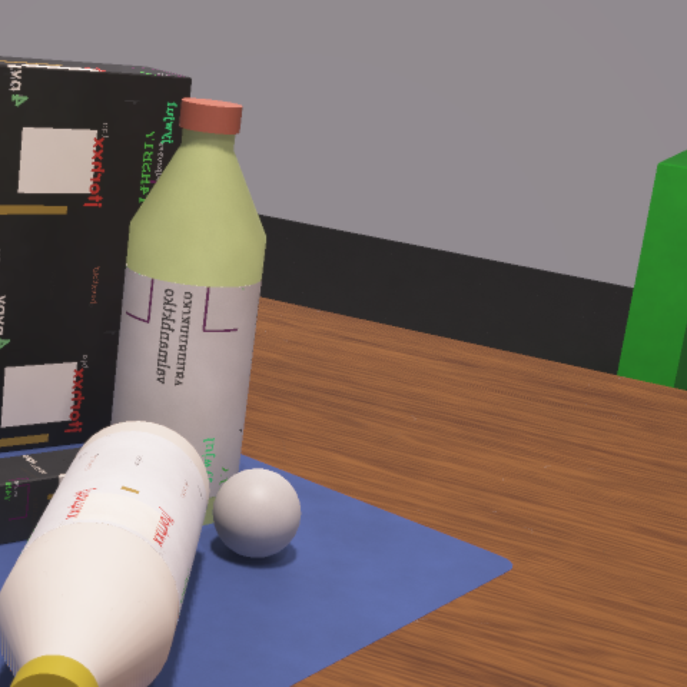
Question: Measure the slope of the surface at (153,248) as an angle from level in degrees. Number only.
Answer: 90

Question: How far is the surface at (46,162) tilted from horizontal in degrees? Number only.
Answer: 90

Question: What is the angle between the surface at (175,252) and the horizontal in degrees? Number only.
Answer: 90

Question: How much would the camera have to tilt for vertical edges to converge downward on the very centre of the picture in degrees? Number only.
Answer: 75

